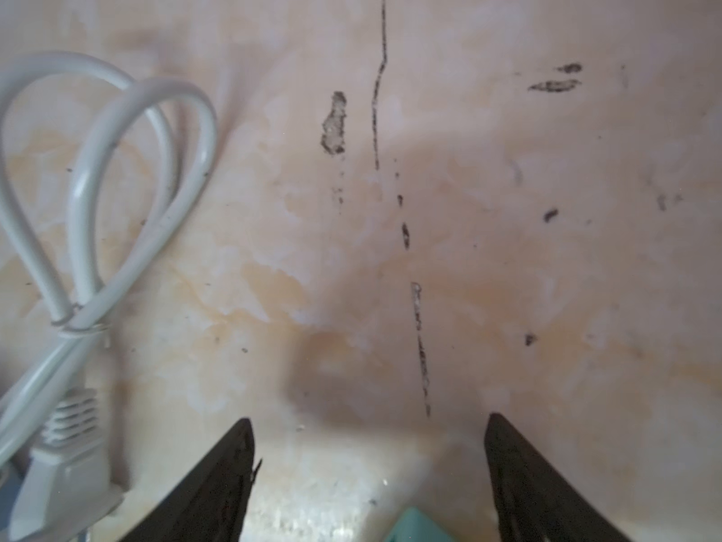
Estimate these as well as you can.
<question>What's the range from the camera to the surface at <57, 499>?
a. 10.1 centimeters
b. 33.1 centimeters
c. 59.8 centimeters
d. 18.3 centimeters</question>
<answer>a</answer>
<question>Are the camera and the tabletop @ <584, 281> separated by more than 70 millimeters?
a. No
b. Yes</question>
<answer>b</answer>
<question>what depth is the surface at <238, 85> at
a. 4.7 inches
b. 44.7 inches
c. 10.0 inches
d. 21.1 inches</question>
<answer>a</answer>
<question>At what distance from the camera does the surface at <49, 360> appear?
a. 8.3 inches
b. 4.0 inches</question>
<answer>b</answer>
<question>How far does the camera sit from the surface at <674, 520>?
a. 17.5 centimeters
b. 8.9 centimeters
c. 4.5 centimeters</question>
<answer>b</answer>
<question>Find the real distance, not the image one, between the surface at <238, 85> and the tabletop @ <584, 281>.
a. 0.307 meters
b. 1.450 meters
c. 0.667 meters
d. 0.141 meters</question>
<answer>d</answer>
